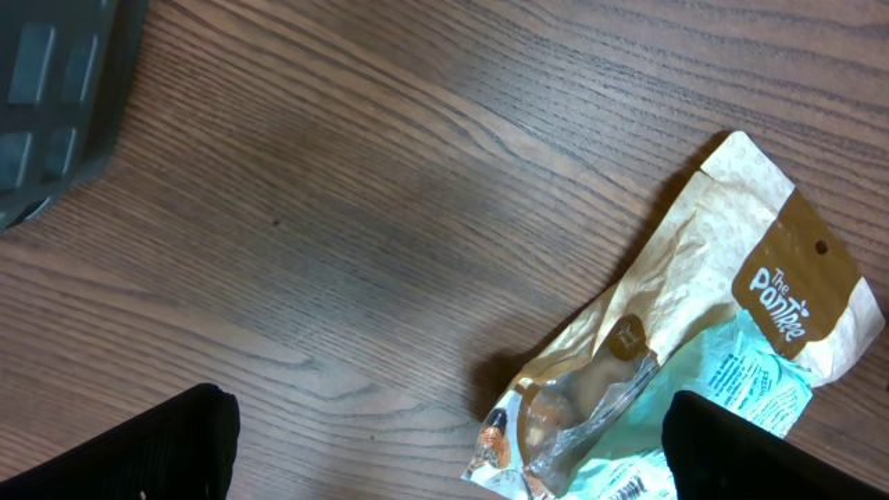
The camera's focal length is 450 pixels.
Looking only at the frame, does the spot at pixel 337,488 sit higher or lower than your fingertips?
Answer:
lower
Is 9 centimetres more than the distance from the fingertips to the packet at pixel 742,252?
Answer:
nope
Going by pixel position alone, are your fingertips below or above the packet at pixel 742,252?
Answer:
below
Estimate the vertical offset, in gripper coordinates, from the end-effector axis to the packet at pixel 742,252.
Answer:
2.5 centimetres down
